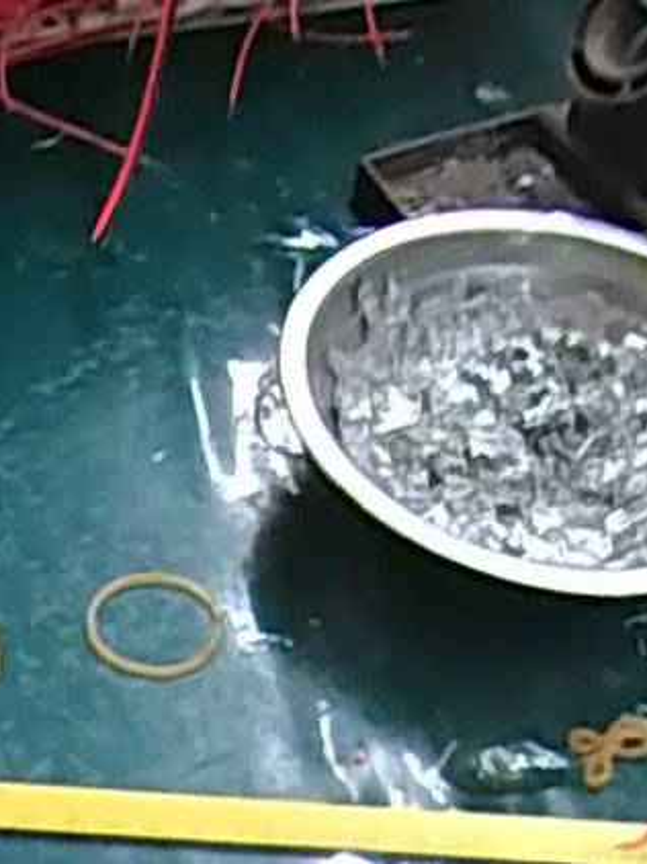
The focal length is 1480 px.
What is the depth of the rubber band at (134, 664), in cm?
33.8
